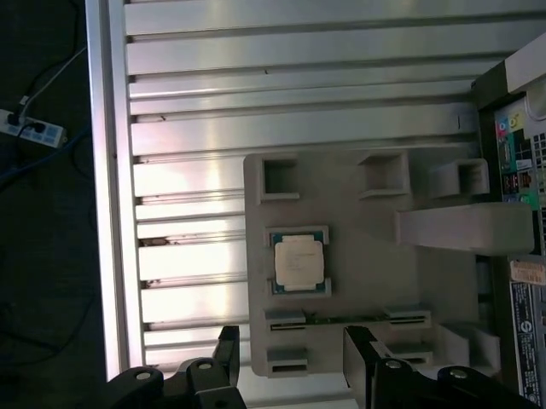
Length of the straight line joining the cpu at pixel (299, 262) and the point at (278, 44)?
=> Around 0.211 m
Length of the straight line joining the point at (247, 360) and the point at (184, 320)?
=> Around 0.070 m
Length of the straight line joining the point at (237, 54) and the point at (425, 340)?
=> Around 0.327 m
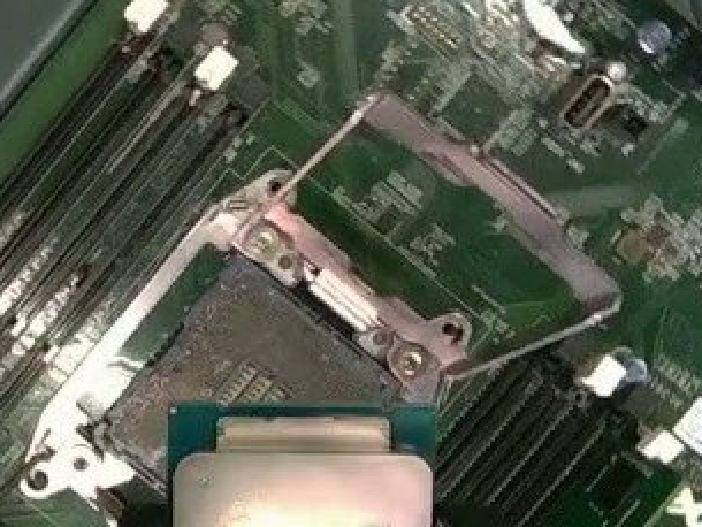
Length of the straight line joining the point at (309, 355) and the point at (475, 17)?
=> Around 0.092 m
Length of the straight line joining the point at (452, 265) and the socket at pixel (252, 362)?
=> Around 0.055 m
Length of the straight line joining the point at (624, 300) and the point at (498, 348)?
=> Around 0.034 m
